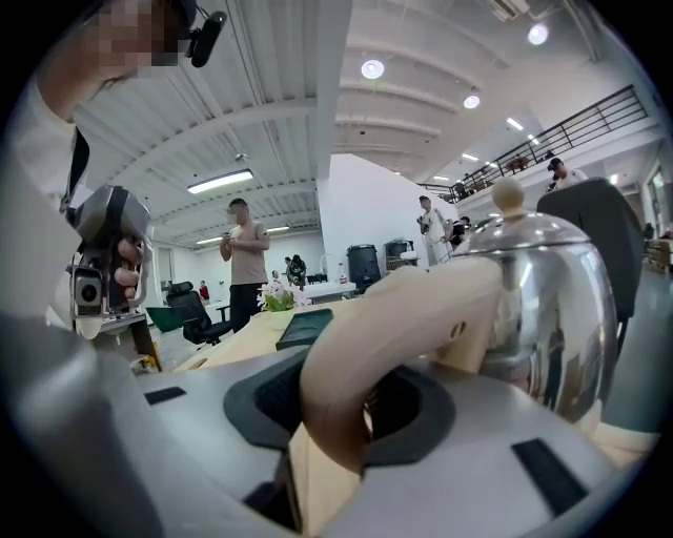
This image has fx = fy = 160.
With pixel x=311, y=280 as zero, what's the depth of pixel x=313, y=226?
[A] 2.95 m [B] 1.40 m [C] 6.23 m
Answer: B
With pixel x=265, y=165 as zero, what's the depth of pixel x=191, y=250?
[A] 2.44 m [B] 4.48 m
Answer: A
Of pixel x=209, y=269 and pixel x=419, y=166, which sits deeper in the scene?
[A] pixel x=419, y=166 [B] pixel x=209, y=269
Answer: A
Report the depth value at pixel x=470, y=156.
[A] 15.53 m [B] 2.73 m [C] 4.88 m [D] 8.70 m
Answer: C
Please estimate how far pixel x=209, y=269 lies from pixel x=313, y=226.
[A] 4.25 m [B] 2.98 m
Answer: A
